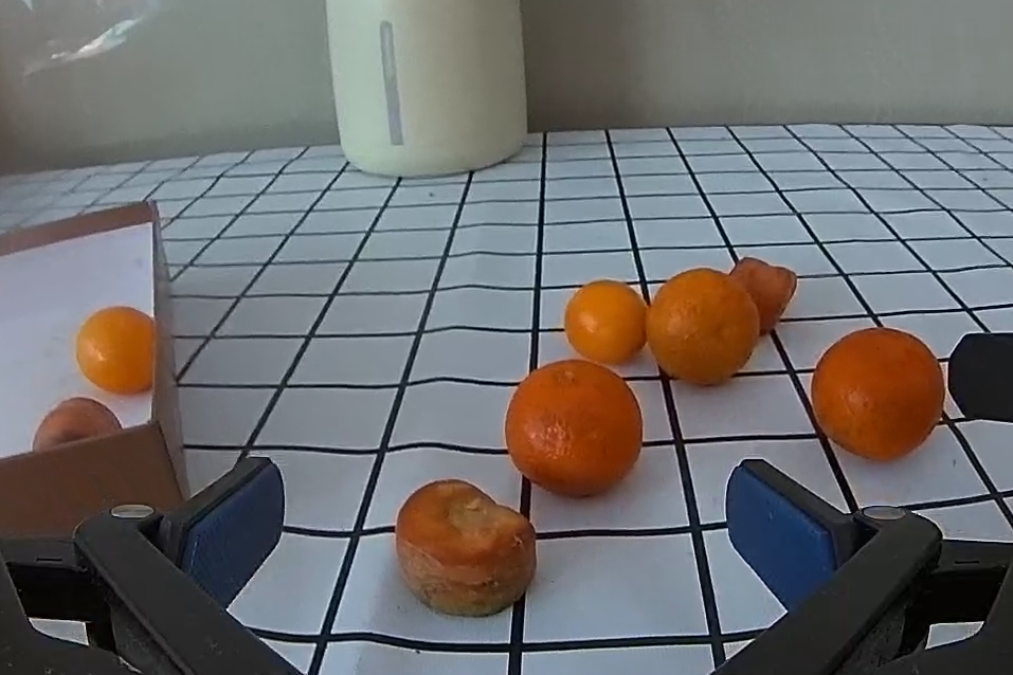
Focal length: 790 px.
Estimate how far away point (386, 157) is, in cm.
51.0
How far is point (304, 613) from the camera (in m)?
0.185
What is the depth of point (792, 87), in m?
0.610
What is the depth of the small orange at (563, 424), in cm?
22.0
